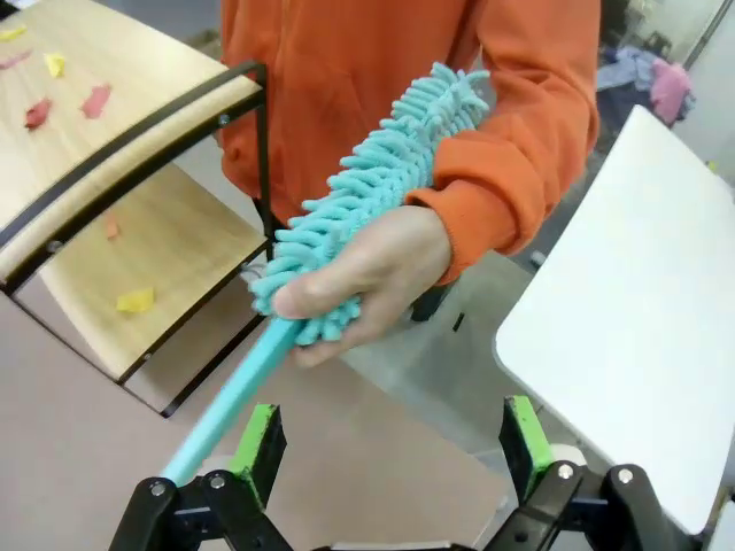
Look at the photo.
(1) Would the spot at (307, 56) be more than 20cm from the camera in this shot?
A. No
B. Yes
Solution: B.
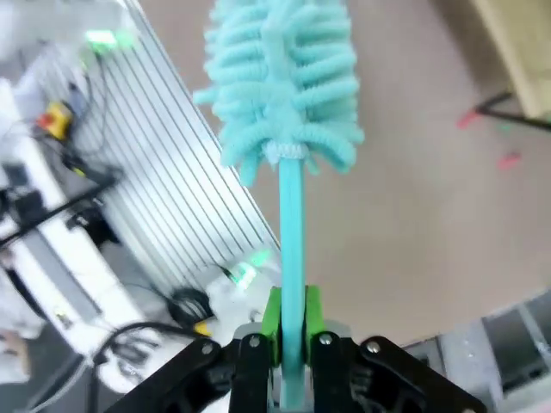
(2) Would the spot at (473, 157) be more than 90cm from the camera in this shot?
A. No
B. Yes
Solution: A.
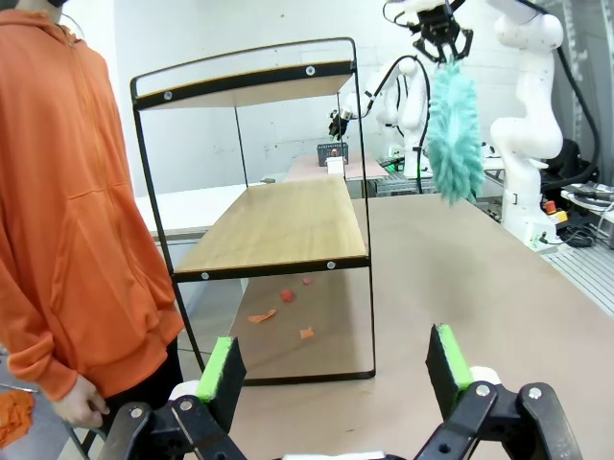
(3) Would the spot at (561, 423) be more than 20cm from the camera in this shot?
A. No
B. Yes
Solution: A.
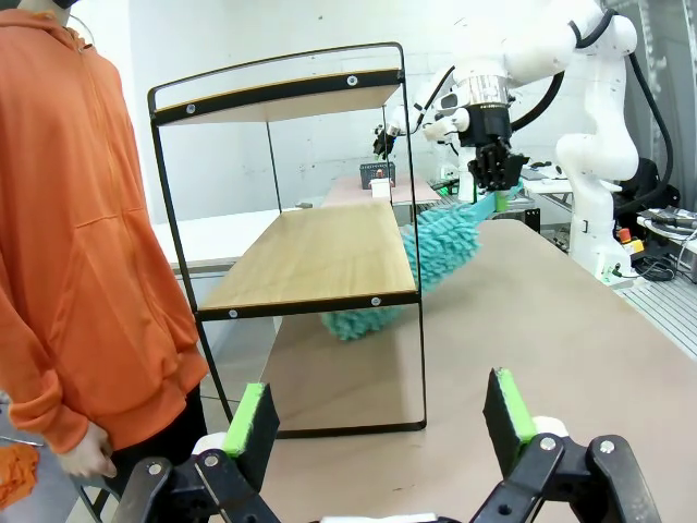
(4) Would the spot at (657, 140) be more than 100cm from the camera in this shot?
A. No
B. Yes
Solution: B.
